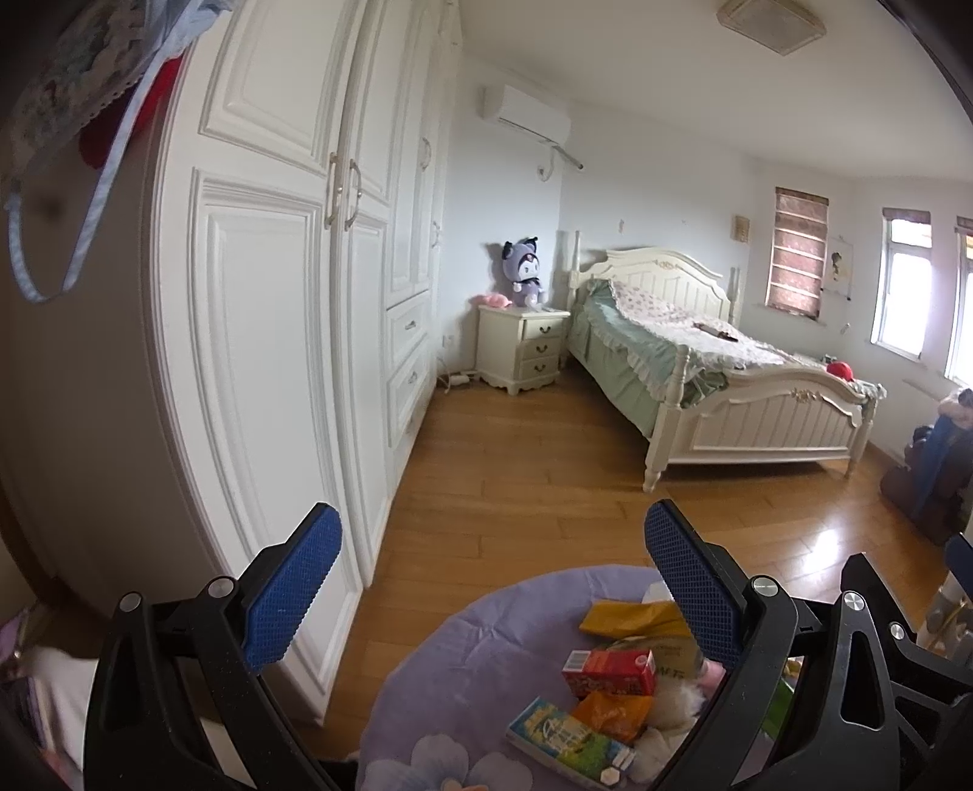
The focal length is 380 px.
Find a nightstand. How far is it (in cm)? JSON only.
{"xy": [518, 341], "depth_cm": 257.2}
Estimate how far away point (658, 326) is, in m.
2.407
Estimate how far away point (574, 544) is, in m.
1.289
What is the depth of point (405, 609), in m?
0.963
